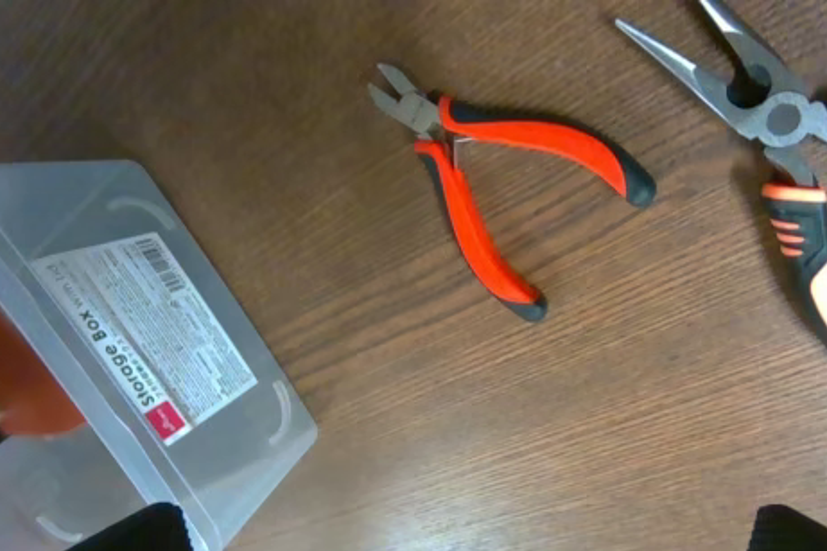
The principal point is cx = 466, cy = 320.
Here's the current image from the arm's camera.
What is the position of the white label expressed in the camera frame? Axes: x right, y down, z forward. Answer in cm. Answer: (-13.8, -1.3, 23.3)
